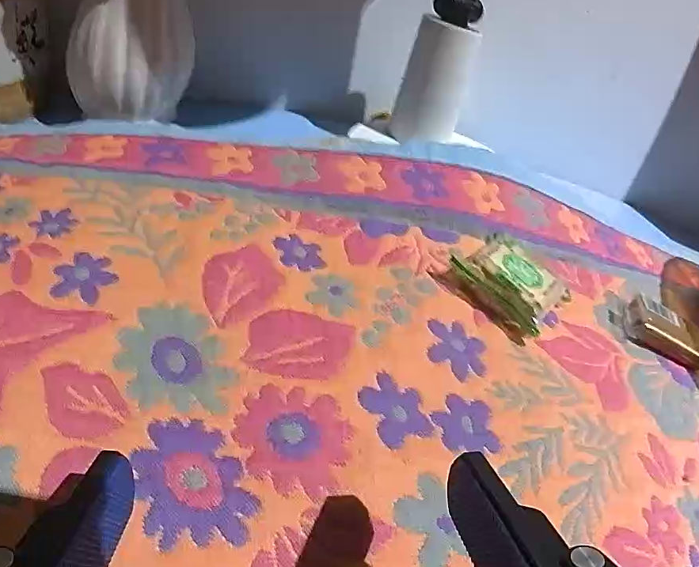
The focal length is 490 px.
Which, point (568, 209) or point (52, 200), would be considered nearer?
point (52, 200)

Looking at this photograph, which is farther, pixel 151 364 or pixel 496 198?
pixel 496 198

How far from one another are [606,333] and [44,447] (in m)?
0.274

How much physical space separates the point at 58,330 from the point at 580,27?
452 mm

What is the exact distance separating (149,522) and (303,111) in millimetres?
366

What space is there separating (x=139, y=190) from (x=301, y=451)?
16.4cm

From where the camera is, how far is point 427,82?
32.8cm

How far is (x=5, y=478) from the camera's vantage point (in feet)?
0.357

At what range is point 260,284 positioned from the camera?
20.7 centimetres

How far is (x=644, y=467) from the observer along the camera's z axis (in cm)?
18.1

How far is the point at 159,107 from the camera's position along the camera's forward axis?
1.019 ft

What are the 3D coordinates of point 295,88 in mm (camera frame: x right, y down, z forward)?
(-42, -169, 396)

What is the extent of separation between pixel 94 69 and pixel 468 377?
290 millimetres

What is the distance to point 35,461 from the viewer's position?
11.7 centimetres

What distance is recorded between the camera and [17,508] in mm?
104

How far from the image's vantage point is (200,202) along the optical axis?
0.239 metres

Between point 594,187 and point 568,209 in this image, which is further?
point 594,187

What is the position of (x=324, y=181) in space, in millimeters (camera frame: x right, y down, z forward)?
(-13, -58, 271)

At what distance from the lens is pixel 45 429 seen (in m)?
0.127

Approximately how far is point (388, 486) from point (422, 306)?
0.094 meters

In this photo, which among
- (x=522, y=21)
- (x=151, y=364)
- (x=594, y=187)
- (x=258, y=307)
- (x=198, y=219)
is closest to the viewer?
(x=151, y=364)

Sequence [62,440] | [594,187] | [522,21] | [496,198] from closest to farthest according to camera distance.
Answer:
[62,440] < [496,198] < [522,21] < [594,187]

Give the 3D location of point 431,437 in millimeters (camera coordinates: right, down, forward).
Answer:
(30, 55, 168)
